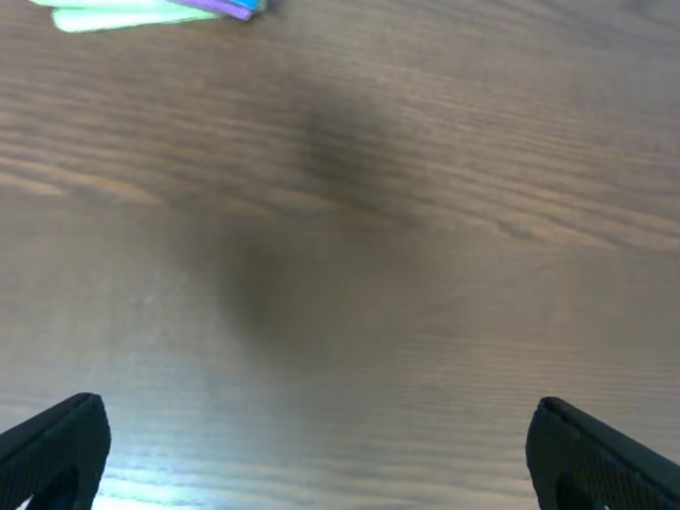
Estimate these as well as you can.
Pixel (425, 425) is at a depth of 303 mm.
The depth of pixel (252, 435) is 277 mm.
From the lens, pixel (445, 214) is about 347 mm away.
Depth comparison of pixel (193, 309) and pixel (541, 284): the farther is pixel (541, 284).
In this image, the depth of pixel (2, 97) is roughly 294 mm.
